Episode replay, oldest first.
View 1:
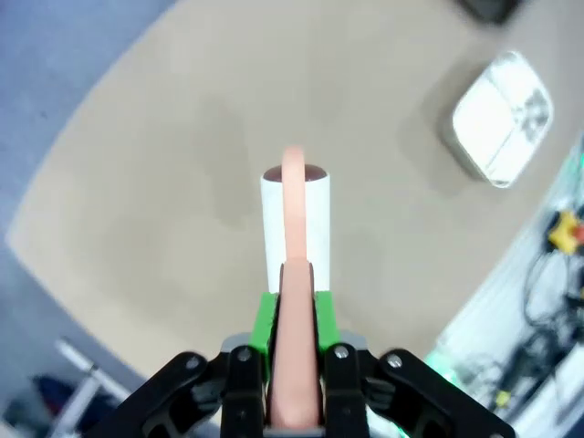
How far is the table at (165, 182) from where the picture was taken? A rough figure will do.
379 mm.

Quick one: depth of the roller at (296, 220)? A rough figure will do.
167 mm.

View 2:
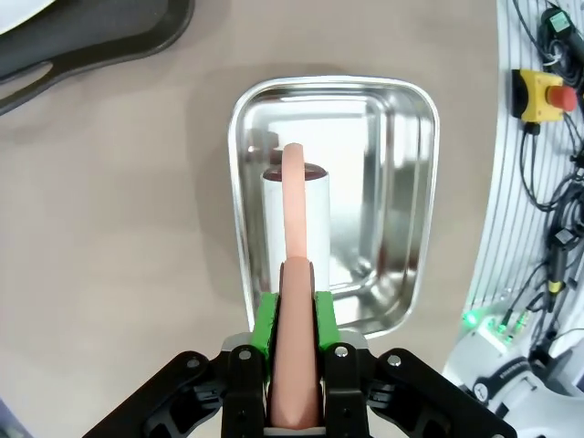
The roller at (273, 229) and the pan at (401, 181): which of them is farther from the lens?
The pan.

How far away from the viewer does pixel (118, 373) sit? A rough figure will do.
276 mm.

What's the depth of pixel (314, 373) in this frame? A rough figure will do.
105 mm.

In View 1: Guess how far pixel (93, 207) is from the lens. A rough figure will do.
373 mm.

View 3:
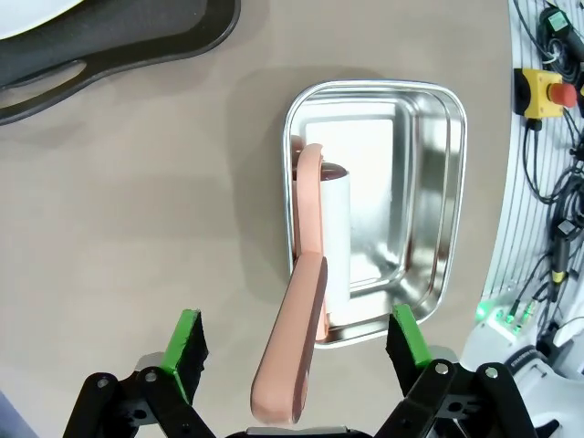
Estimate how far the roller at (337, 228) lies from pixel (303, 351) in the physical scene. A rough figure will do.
99 mm.

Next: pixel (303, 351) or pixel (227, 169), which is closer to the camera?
Pixel (303, 351).

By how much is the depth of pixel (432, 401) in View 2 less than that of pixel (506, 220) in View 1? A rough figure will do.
353 mm.

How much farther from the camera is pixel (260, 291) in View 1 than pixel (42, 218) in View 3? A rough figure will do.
209 mm.

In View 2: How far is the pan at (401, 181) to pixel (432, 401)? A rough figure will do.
176 mm.

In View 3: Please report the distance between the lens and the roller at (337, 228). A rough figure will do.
209 mm.

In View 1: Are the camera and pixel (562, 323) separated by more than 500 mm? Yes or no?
Yes.

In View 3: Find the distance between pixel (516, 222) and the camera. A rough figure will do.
526 mm.

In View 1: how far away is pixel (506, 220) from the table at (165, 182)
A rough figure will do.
485 mm.

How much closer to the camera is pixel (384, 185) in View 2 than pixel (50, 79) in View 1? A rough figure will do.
798 mm.

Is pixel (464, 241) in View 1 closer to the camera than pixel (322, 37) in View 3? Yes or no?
No.

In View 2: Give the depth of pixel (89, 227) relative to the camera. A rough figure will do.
219 mm.

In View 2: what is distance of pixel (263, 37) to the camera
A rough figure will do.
198 mm.

